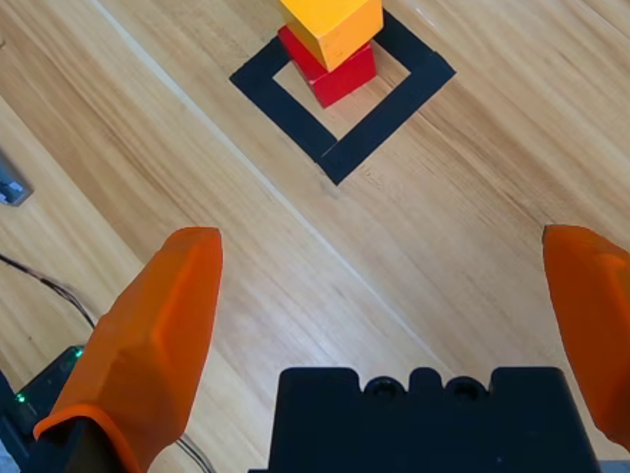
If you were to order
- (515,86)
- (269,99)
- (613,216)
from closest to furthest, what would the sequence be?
(613,216), (515,86), (269,99)

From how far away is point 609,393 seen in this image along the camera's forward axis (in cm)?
10.7

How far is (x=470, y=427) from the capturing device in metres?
0.07

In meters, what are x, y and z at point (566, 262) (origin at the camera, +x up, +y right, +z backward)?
(-0.006, 0.059, -0.126)

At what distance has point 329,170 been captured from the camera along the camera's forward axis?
1.125 ft

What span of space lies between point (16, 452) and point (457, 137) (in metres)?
0.32

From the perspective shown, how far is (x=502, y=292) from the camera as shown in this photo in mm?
315

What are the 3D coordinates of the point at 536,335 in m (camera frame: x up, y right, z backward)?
(-0.055, 0.125, -0.308)

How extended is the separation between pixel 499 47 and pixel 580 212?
0.369 feet

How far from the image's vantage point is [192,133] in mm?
362

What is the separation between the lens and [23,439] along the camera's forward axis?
34.3cm

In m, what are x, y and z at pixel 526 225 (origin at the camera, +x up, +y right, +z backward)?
(0.007, 0.123, -0.317)

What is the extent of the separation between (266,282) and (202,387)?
0.07 metres

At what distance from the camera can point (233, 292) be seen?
13.51 inches

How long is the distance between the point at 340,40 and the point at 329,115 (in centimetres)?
7.1

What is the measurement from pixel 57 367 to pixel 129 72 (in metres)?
0.19

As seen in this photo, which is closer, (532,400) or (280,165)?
(532,400)

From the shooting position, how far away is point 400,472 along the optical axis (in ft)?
0.23

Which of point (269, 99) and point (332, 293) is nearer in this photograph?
point (332, 293)

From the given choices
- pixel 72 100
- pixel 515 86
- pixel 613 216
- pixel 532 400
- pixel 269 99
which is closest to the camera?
pixel 532 400

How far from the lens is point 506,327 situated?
311 millimetres

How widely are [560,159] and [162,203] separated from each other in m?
0.24

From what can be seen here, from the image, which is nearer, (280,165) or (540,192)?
(540,192)
